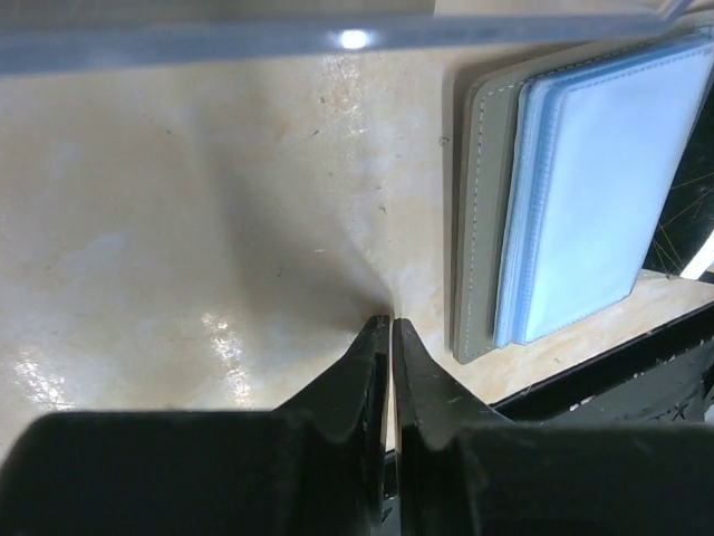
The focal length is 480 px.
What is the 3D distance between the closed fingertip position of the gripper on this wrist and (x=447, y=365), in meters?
0.044

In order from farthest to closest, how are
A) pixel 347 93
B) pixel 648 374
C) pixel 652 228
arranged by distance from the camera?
pixel 648 374
pixel 652 228
pixel 347 93

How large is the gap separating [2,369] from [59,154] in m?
0.053

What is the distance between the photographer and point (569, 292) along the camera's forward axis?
0.538 feet

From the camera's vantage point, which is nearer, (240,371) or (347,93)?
(347,93)

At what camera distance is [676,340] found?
0.272 metres

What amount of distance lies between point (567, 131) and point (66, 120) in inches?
4.37

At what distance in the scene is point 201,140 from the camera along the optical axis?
0.319 ft

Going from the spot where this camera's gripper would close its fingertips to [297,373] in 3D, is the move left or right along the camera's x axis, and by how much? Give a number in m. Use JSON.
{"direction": "left", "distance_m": 0.028}

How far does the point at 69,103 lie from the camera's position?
0.085 m

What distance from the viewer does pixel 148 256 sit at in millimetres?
107

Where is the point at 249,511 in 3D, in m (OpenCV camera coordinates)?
(-0.007, 0.015, 0.030)

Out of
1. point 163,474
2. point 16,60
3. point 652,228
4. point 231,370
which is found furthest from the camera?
point 652,228

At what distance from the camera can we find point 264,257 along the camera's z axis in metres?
0.119

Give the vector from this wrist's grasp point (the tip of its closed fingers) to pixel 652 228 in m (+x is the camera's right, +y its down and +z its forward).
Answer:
(0.094, -0.033, 0.012)

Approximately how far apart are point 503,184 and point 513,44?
0.036 m

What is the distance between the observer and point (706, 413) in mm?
355

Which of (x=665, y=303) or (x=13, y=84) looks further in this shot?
(x=665, y=303)

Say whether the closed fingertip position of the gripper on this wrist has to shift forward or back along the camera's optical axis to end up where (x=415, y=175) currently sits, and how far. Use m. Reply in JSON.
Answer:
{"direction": "back", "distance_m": 0.026}

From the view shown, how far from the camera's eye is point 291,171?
10.9cm

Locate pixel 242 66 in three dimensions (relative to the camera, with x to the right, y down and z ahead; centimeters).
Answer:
(-2.1, -3.8, 9.2)

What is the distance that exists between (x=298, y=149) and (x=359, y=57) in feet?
0.075

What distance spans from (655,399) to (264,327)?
0.931 ft

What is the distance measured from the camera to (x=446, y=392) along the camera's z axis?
0.283 ft

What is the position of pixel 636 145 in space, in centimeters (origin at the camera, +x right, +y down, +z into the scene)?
(8.1, -3.5, 13.4)

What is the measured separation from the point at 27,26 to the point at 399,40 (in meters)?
0.065

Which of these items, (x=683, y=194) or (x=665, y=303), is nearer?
(x=683, y=194)
